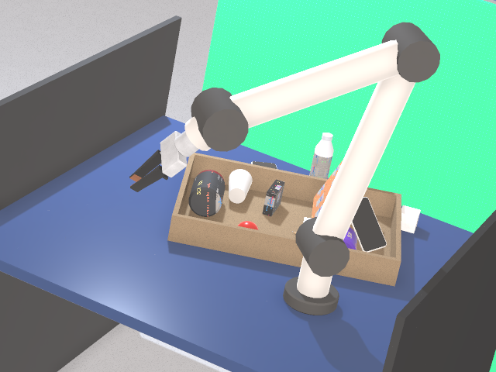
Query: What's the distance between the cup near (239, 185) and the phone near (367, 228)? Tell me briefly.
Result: About 1.3 feet.
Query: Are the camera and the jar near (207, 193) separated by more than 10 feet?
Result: Yes.
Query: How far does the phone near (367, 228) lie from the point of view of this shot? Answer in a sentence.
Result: The phone near (367, 228) sits about 13.6 feet away.
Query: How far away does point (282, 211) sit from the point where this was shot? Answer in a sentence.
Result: It's about 14.3 feet away.
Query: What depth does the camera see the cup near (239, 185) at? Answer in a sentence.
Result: It's roughly 14.2 feet from the lens.
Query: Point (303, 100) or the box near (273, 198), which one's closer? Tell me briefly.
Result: Looks like point (303, 100).
